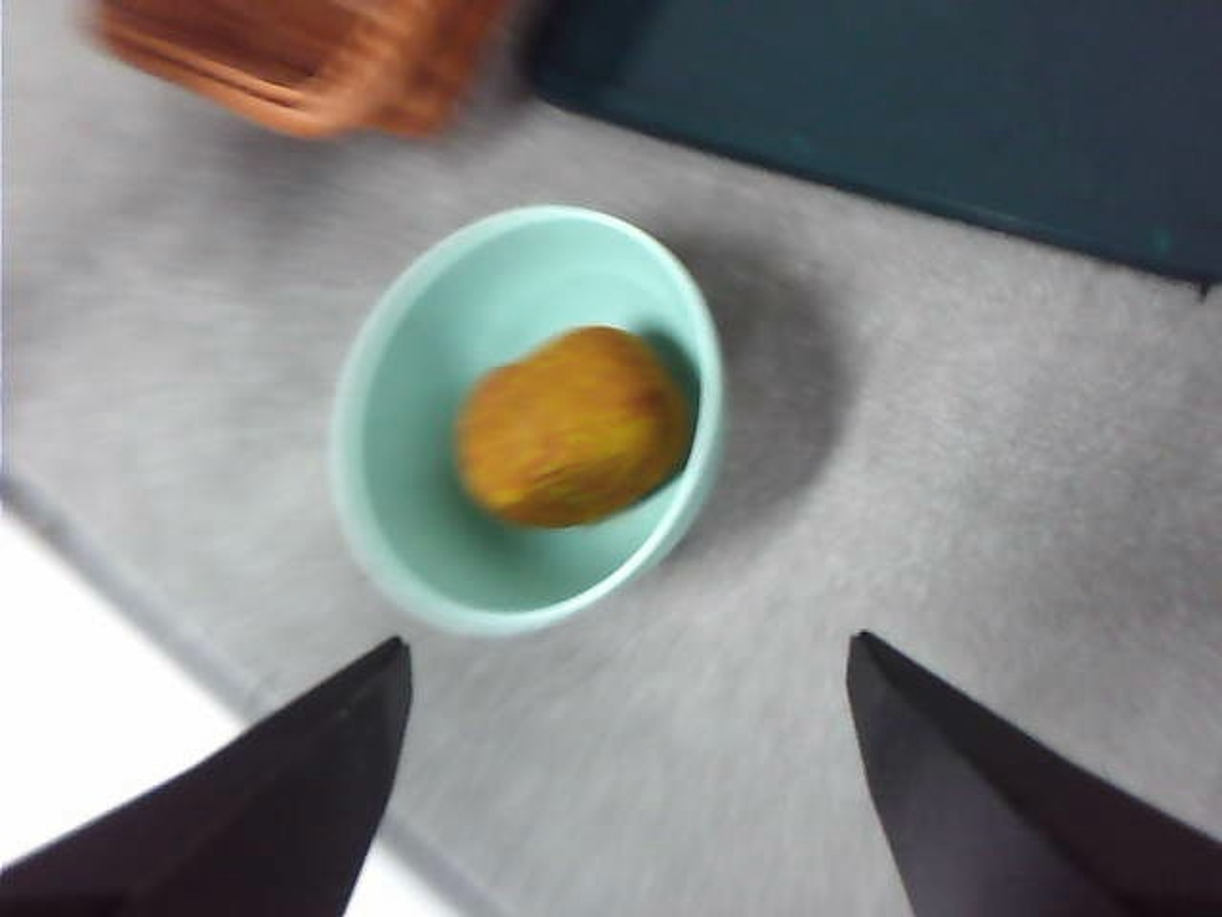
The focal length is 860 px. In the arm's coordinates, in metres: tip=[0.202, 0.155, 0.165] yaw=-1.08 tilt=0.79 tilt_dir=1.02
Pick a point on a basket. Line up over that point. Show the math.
Basket: at (308, 67)
Going straight down, the gripper lands at: (846, 690)
Error right in the image ≈ -0.212 m
Error up in the image ≈ 0.263 m
Image right, in the arm's axes = (cos(yaw), sin(yaw)) = (cos(-1.08), sin(-1.08)) = (0.471, -0.882)
Image up, in the arm's axes = (-sin(yaw), cos(yaw)) = (0.882, 0.471)
Move = error right × image right + error up × image up = -0.212 × (0.471, -0.882) + 0.263 × (0.882, 0.471) = (0.132, 0.311) m
New position = tip + move = (0.202, 0.155) + (0.132, 0.311) = (0.334, 0.466) m
Length of the move = √(0.132² + 0.311²) = 0.338 m
Lined up already (within 0.02 m)? 0.338 ≥ 0.02, so no
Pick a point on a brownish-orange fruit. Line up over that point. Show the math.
Brownish-orange fruit: at (569, 430)
Going straight down, the gripper lands at: (846, 690)
Error right in the image ≈ -0.063 m
Error up in the image ≈ 0.070 m
Image right, in the arm's axes = (cos(yaw), sin(yaw)) = (cos(-1.08), sin(-1.08)) = (0.471, -0.882)
Image up, in the arm's axes = (-sin(yaw), cos(yaw)) = (0.882, 0.471)
Move = error right × image right + error up × image up = -0.063 × (0.471, -0.882) + 0.070 × (0.882, 0.471) = (0.032, 0.089) m
New position = tip + move = (0.202, 0.155) + (0.032, 0.089) = (0.234, 0.244) m
Length of the move = √(0.032² + 0.089²) = 0.095 m
Lined up already (within 0.02 m)? 0.095 ≥ 0.02, so no
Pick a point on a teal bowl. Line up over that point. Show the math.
Teal bowl: at (527, 276)
Going straight down, the gripper lands at: (846, 690)
Error right in the image ≈ -0.082 m
Error up in the image ≈ 0.125 m
Image right, in the arm's axes = (cos(yaw), sin(yaw)) = (cos(-1.08), sin(-1.08)) = (0.471, -0.882)
Image up, in the arm's axes = (-sin(yaw), cos(yaw)) = (0.882, 0.471)
Move = error right × image right + error up × image up = -0.082 × (0.471, -0.882) + 0.125 × (0.882, 0.471) = (0.072, 0.131) m
New position = tip + move = (0.202, 0.155) + (0.072, 0.131) = (0.274, 0.286) m
Length of the move = √(0.072² + 0.131²) = 0.149 m
Lined up already (within 0.02 m)? 0.149 ≥ 0.02, so no
